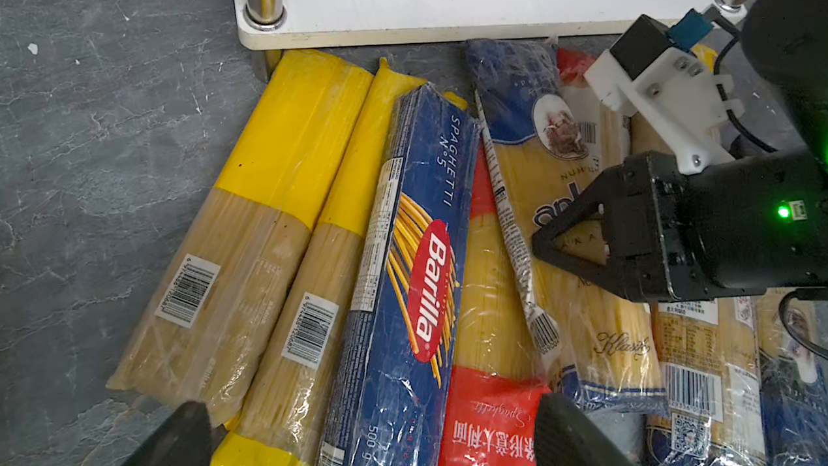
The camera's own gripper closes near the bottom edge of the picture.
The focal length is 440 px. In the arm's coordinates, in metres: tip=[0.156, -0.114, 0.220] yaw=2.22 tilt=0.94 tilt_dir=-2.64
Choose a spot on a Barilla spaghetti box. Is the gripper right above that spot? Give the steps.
Barilla spaghetti box: at (417, 283)
Going straight down, the gripper lands at: (307, 420)
Offset right in the picture ≈ 0.060 m
Offset up in the picture ≈ 0.070 m
Picture right, in the arm's axes = (cos(yaw), sin(yaw)) = (cos(2.22), sin(2.22)) = (-0.605, 0.797)
Picture up, in the arm's axes = (-sin(yaw), cos(yaw)) = (-0.797, -0.605)
Move = offset right * picture right + offset up * picture up = 0.060 * (-0.605, 0.797) + 0.070 * (-0.797, -0.605) = (-0.092, 0.005) m
Target = tip + move = (0.156, -0.114) + (-0.092, 0.005) = (0.064, -0.109) m
Length of the move = sqrt((-0.092)^2 + 0.005^2) = 0.092 m
Lined up (within 0.02 m)? 0.092 >= 0.02, so no
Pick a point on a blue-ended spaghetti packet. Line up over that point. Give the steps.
Blue-ended spaghetti packet: at (536, 113)
Going straight down, the gripper lands at: (307, 420)
Offset right in the picture ≈ 0.162 m
Offset up in the picture ≈ 0.197 m
Picture right, in the arm's axes = (cos(yaw), sin(yaw)) = (cos(2.22), sin(2.22)) = (-0.605, 0.797)
Picture up, in the arm's axes = (-sin(yaw), cos(yaw)) = (-0.797, -0.605)
Move = offset right * picture right + offset up * picture up = 0.162 * (-0.605, 0.797) + 0.197 * (-0.797, -0.605) = (-0.255, 0.010) m
Target = tip + move = (0.156, -0.114) + (-0.255, 0.010) = (-0.099, -0.104) m
Length of the move = sqrt((-0.255)^2 + 0.010^2) = 0.255 m
Lined up already (within 0.02 m)? 0.255 >= 0.02, so no
